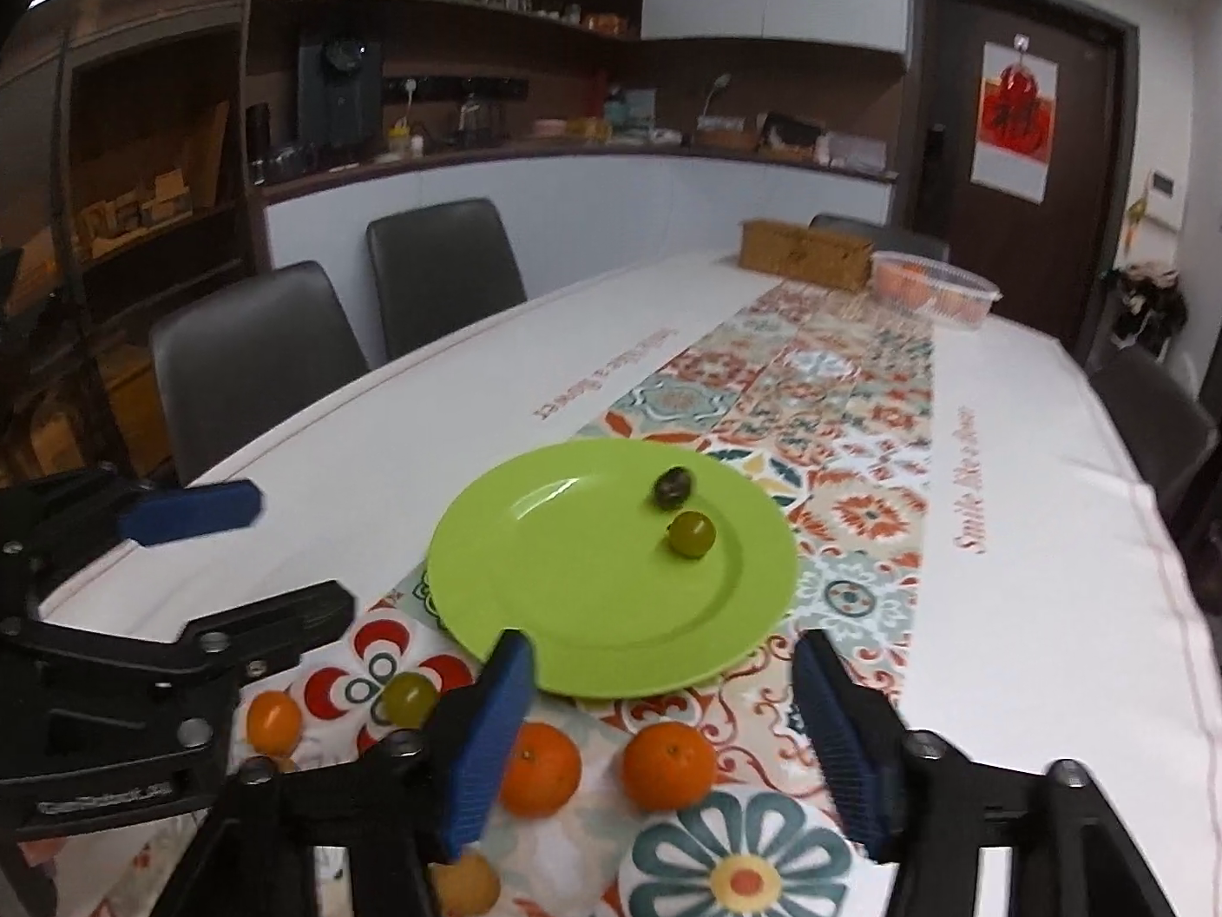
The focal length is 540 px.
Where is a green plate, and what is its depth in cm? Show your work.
Location: (551, 545)
Endpoints: (428, 568), (797, 568)
Apparent size = 797 - 428 = 369 px
True size ~ 21.6 cm
Depth = focal length * true size / apparent size = 540 * 21.6 / 369 = 31.6 cm
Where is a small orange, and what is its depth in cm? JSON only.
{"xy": [547, 764], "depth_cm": 19.1}
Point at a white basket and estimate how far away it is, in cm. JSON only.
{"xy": [923, 286], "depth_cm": 84.7}
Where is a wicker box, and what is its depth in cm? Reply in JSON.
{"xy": [831, 259], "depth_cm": 92.5}
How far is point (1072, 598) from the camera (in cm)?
31.0
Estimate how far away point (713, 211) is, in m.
1.881
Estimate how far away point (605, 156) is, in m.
1.524
